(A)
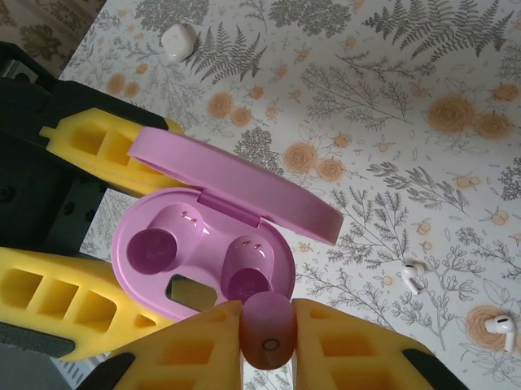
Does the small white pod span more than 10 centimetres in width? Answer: No.
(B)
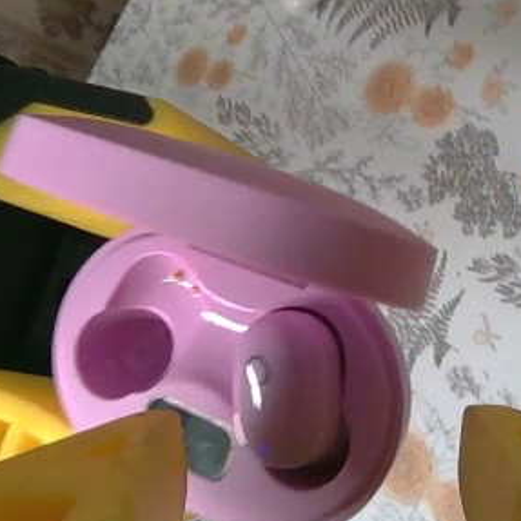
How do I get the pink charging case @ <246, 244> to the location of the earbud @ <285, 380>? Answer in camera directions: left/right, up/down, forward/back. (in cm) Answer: right: 0.3 / down: 2.1 / forward: 2.3
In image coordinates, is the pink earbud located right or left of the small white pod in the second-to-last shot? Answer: right
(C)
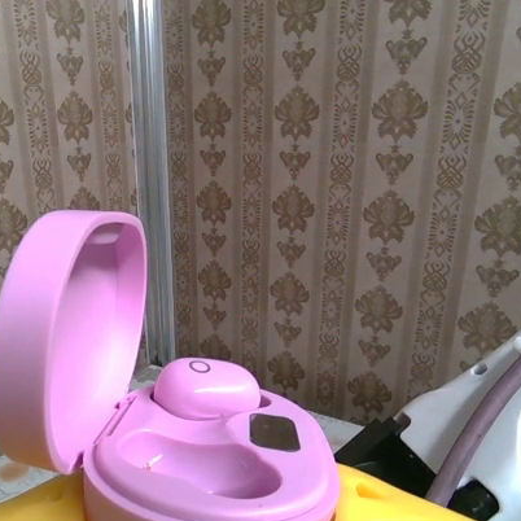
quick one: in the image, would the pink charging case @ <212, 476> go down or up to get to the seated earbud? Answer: up
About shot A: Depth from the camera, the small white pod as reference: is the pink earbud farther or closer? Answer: closer
